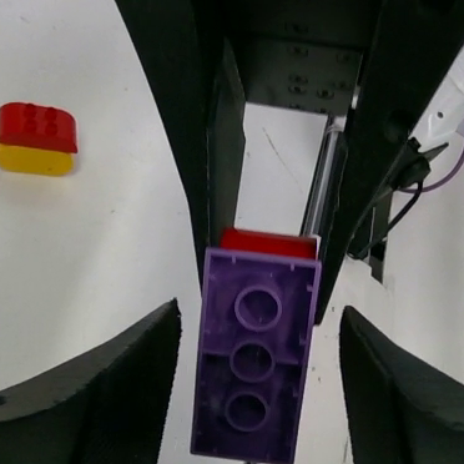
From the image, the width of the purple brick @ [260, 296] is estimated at 3.0cm.
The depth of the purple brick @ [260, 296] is 13.5cm.
